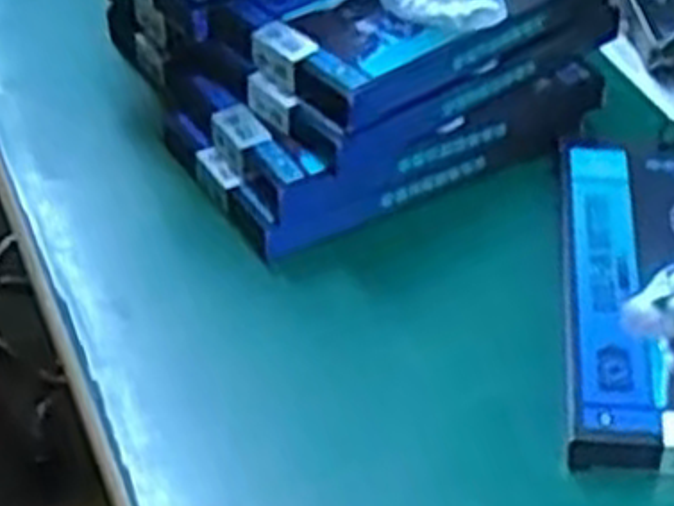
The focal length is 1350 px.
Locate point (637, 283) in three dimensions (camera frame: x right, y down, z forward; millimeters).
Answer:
(116, 12, 521)

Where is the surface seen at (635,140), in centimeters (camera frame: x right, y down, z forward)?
(13.2, -5.0, 59.2)

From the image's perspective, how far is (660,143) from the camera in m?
0.587

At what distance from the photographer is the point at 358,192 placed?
55.7cm

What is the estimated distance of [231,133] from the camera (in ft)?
1.872

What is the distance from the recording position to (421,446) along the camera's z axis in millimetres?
483

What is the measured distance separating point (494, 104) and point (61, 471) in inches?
34.24

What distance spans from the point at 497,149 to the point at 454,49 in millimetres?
55

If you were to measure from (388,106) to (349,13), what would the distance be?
51mm

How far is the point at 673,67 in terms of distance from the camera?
0.639 m

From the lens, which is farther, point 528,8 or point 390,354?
point 528,8

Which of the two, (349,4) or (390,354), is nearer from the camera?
(390,354)

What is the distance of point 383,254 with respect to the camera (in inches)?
21.90

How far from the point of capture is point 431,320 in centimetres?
52.3

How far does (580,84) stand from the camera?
1.973 ft

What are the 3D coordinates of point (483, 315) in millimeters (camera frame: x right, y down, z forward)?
(56, 24, 511)

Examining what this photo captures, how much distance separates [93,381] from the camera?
503 mm

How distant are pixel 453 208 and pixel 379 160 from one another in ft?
0.137

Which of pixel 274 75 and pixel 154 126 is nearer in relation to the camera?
pixel 274 75

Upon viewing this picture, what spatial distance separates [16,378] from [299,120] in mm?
892

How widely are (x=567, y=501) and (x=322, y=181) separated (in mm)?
166
